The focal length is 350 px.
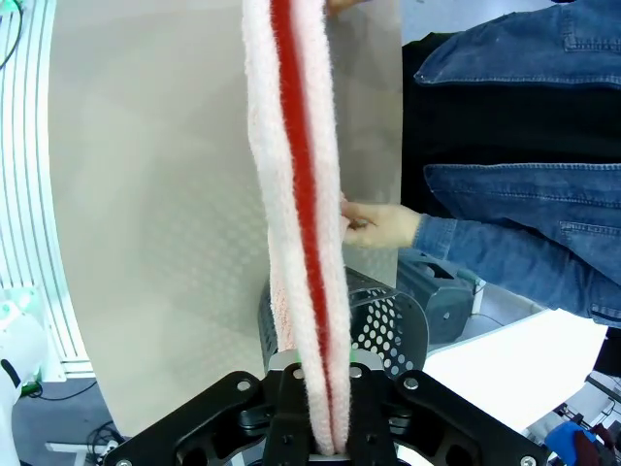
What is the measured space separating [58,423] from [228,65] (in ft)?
6.691

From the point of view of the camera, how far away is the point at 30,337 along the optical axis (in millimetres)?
538

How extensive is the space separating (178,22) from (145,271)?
0.394 m

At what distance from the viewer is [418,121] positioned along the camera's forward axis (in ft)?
1.864

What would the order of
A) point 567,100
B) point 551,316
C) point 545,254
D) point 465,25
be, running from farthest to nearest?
point 465,25
point 551,316
point 545,254
point 567,100

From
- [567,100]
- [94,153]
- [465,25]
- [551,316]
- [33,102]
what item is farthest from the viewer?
[465,25]

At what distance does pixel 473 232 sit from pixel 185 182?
0.431 meters

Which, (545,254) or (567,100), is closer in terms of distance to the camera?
(567,100)

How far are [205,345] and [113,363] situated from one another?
0.588 feet

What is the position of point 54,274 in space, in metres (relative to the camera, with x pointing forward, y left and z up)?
(0.587, 0.533, -0.073)

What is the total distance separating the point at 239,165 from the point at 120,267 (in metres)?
0.251

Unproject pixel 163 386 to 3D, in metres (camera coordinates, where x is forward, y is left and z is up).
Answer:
(0.573, 0.276, -0.275)

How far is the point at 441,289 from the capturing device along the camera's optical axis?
1329 mm

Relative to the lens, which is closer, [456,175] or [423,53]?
[456,175]

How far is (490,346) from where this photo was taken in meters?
0.847

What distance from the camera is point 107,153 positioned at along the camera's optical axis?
1.491 feet

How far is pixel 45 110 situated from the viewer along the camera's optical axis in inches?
19.92

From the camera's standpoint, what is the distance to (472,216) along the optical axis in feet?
1.755

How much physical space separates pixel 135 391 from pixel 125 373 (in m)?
0.045

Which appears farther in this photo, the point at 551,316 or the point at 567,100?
the point at 551,316

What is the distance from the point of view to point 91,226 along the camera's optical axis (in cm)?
47.1

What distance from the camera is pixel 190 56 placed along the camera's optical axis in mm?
458

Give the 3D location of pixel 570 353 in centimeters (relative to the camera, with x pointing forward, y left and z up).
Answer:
(107.8, -103.2, -45.9)
